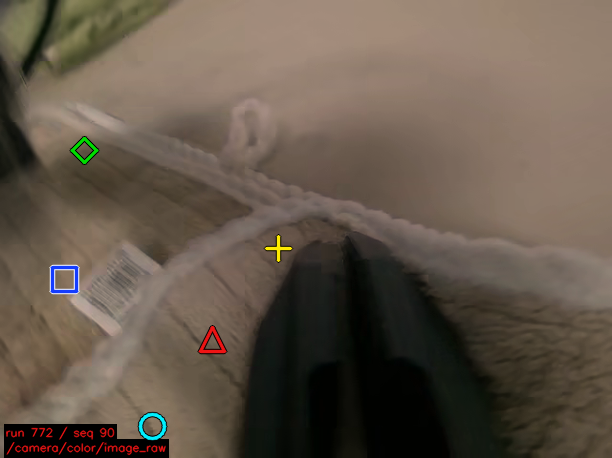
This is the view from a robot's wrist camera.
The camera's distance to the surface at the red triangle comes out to 91 millimeters.
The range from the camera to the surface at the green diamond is 201 millimeters.
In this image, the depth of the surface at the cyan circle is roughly 84 millimeters.
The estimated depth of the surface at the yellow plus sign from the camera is 103 millimeters.
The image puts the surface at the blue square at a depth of 132 millimeters.
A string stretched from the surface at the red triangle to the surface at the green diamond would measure 161 millimeters.
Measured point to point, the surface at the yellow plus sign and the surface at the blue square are 84 millimeters apart.
